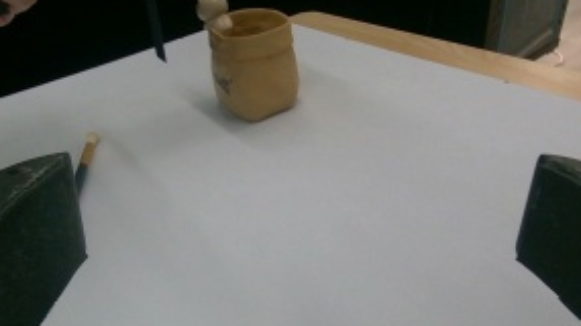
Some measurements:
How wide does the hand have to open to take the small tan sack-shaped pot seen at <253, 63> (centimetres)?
7.1 centimetres.
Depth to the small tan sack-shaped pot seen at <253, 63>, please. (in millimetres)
360 millimetres.
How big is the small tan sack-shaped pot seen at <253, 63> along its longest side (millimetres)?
105 millimetres.
